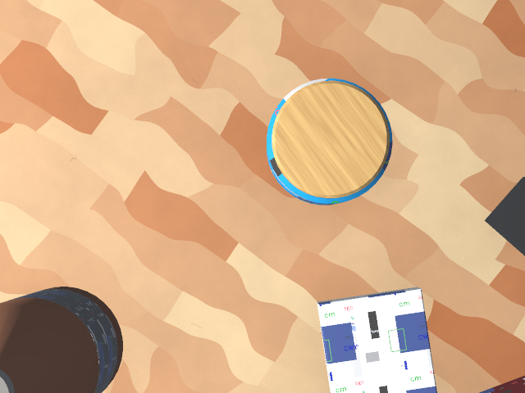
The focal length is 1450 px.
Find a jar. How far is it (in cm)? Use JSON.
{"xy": [328, 142], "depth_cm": 95.6}
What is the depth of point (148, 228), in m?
1.064
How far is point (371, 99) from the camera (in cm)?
95.7
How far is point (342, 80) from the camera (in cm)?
97.6
